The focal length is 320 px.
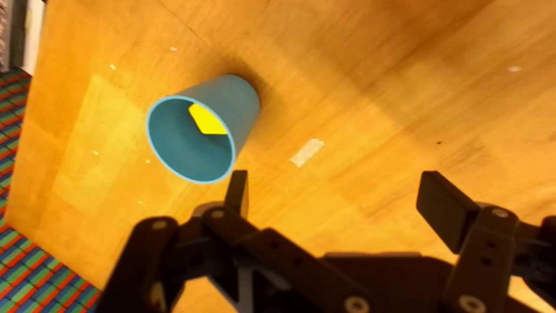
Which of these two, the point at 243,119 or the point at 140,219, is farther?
the point at 140,219

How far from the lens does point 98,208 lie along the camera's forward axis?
1.632 ft

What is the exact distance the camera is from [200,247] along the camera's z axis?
0.363 ft

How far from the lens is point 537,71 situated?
0.23 meters

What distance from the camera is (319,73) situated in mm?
275

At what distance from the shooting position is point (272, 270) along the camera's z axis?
0.08 m

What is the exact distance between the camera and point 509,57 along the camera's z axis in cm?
22.7

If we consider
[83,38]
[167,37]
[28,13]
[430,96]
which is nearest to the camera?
[430,96]

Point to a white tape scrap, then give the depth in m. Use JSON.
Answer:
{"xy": [306, 152], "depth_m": 0.323}

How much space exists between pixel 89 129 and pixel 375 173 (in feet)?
1.15

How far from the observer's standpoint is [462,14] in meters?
0.22

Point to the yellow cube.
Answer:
(208,121)

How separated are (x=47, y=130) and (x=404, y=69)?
45.2 cm

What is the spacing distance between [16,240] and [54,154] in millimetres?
502

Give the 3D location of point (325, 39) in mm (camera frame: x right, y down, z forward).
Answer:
(38, -96, 258)

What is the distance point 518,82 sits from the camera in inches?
9.22

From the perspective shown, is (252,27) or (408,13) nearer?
(408,13)

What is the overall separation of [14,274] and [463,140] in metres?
0.95

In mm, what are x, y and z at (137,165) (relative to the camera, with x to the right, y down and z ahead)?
(-184, 10, 414)
